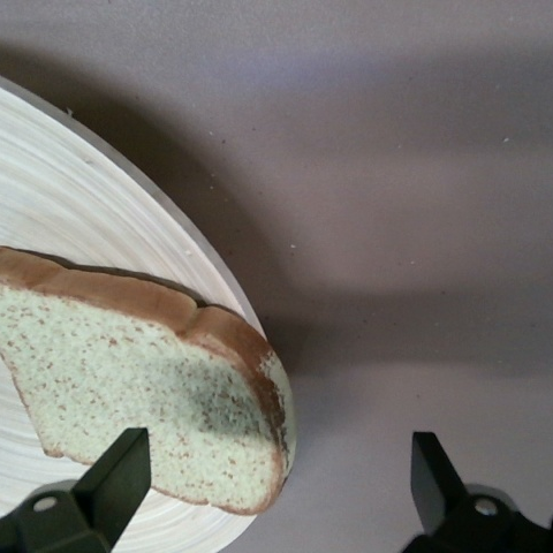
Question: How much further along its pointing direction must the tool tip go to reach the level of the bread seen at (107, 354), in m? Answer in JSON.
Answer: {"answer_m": 0.013}

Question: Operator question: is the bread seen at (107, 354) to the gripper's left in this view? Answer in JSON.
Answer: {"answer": true}

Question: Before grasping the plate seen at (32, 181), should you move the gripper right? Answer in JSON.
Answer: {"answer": false}

